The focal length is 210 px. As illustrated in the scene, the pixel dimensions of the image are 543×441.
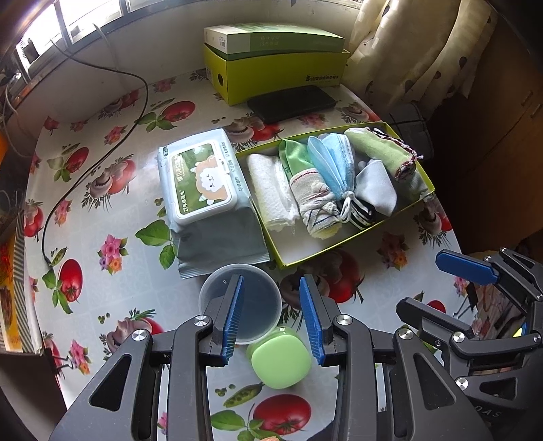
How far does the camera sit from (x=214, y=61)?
0.278 meters

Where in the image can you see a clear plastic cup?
(241, 301)

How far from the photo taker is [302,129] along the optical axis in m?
0.320

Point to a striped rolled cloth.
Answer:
(315, 200)

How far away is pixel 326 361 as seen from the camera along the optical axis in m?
0.067

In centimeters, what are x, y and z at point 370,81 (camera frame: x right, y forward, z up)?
(23.8, 36.3, 34.7)

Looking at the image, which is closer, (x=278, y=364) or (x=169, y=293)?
(x=278, y=364)

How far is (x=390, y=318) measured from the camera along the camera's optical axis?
221 mm

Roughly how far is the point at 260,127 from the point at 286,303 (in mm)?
267

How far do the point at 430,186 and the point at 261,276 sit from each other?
306 millimetres

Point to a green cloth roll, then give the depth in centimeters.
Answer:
(383, 149), 23.2 centimeters

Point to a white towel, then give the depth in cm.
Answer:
(271, 189), 23.8 cm

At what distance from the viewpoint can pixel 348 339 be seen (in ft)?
0.221

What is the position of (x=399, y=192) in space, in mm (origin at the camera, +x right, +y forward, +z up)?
(194, 269, 53)

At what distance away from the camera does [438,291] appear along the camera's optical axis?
235 mm

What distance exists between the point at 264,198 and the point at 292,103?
0.725ft

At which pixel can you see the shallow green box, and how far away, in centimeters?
(281, 263), 20.5 centimeters

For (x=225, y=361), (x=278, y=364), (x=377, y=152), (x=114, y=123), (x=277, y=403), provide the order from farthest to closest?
(x=114, y=123) > (x=377, y=152) > (x=277, y=403) > (x=278, y=364) > (x=225, y=361)

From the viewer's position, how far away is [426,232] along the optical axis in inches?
10.59

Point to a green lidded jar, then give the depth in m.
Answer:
[279, 359], 0.149 m

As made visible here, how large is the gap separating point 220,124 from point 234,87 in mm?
74

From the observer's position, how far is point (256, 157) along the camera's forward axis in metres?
0.253

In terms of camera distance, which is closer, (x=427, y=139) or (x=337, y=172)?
(x=337, y=172)
